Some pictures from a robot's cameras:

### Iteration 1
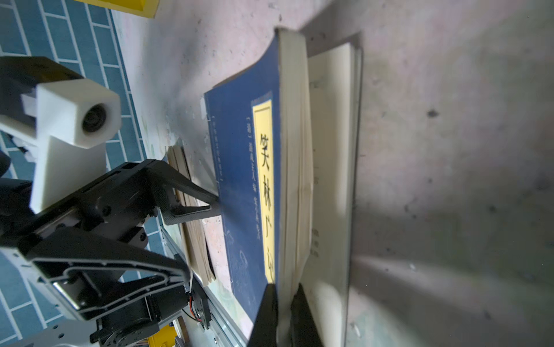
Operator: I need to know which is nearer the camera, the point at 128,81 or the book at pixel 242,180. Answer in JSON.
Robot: {"value": "book at pixel 242,180"}

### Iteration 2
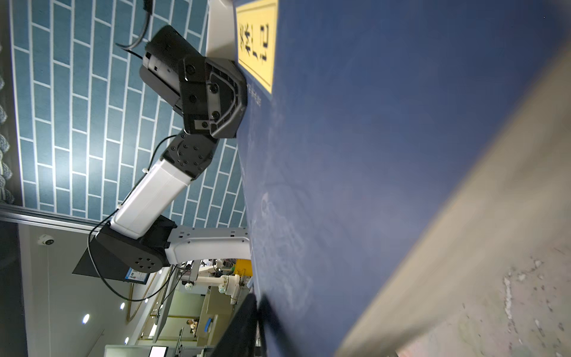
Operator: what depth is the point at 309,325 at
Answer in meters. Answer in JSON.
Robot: {"value_m": 0.062}
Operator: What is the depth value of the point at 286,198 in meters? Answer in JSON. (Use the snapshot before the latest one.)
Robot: {"value_m": 0.077}

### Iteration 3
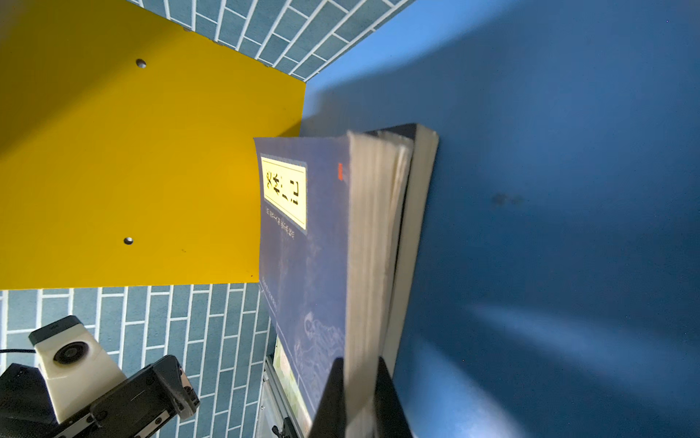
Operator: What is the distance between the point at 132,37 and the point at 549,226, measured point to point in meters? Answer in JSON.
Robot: {"value_m": 0.281}
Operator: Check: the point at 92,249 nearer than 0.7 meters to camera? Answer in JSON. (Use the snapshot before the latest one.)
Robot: {"value": true}
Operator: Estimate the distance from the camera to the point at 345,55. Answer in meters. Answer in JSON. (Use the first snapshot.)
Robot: {"value_m": 0.073}
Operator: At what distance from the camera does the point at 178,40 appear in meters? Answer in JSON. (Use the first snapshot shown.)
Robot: {"value_m": 0.199}
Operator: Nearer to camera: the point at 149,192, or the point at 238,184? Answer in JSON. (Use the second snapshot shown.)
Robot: {"value": "point at 149,192"}
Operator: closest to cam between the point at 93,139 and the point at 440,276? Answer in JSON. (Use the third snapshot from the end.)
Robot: {"value": "point at 440,276"}
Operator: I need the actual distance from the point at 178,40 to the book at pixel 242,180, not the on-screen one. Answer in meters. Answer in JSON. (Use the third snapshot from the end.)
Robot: {"value_m": 0.173}
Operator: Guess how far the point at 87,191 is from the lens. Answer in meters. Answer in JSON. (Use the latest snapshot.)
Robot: {"value_m": 0.183}
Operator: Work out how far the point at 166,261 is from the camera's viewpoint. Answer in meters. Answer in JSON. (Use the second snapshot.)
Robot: {"value_m": 0.376}
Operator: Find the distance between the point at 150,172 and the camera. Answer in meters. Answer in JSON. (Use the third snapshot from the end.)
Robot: {"value_m": 0.166}
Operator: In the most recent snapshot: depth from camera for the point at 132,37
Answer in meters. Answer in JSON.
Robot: {"value_m": 0.182}
